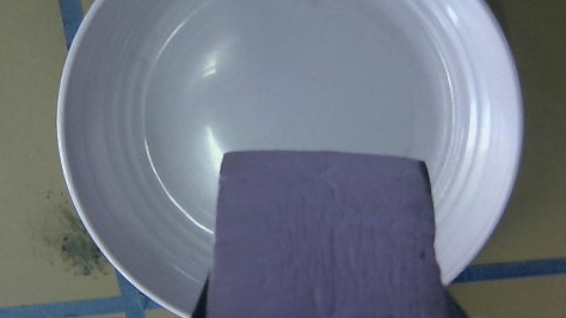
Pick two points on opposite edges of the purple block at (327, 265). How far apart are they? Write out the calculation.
True size ≈ 5.1 cm
Edges: (214, 265), (437, 265)
Size in pixels = 437 - 214 = 223 px
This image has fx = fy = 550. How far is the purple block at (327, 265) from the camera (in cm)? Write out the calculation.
Distance = focal length · true size / size in pixels = 550 · 5.1 / 223 = 12.6 cm
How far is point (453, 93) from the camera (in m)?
0.249
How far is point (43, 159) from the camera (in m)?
0.266
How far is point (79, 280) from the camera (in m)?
0.284
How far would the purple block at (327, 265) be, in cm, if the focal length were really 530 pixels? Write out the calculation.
Distance = focal length · true size / size in pixels = 530 · 5.1 / 223 = 12.1 cm
